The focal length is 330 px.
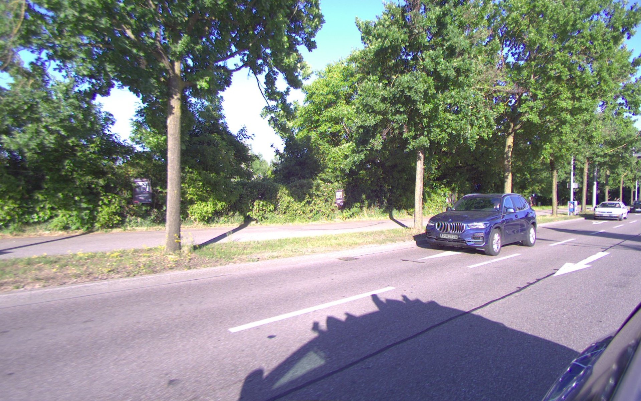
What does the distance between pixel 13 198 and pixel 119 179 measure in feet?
9.09

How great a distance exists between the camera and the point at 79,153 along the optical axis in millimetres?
10033

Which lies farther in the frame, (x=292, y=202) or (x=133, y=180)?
(x=292, y=202)

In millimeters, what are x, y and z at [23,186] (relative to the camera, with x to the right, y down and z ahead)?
(-8532, -269, 9660)

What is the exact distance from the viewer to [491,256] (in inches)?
340

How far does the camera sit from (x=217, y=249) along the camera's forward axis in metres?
8.42

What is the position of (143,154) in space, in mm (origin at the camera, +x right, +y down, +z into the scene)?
(-6668, -1548, 12773)

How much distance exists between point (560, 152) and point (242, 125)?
23679mm

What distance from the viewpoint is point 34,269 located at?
6.08m

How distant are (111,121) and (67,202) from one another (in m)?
2.77

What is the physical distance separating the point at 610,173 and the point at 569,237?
36.6 m

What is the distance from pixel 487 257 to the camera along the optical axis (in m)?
8.60

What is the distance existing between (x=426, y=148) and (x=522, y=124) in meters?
9.75

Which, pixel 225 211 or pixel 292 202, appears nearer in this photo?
pixel 225 211

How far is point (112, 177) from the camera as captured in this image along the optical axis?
36.2 ft

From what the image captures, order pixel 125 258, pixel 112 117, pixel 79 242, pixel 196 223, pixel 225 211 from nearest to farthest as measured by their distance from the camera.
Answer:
pixel 125 258 < pixel 79 242 < pixel 112 117 < pixel 196 223 < pixel 225 211

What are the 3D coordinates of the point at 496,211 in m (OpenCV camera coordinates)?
(5.26, 0.41, 9.65)

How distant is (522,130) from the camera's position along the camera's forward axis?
22378 mm

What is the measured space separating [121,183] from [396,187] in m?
15.1

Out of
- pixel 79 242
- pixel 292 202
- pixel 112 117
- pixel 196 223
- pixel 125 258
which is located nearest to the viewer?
pixel 125 258

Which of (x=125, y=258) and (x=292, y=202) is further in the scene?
(x=292, y=202)

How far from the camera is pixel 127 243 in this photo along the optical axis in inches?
357

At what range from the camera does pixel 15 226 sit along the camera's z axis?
31.3 ft
